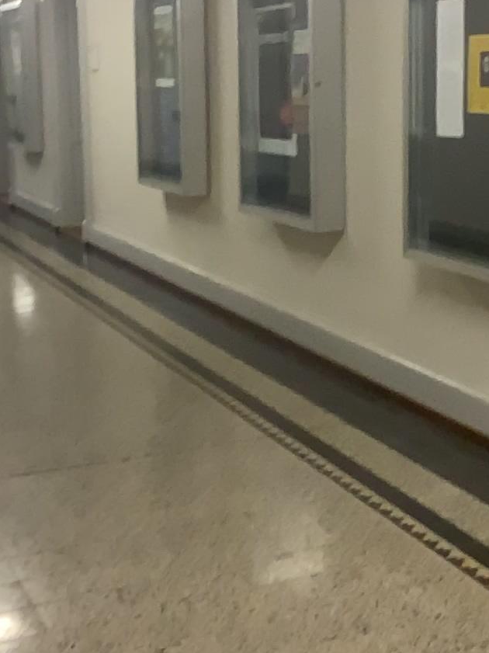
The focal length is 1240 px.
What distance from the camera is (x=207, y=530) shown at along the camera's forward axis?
4.21 m

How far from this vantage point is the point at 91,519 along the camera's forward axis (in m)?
4.34

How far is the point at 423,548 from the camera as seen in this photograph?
3.98 m

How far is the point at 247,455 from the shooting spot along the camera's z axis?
16.5 ft

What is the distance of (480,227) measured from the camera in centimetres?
480
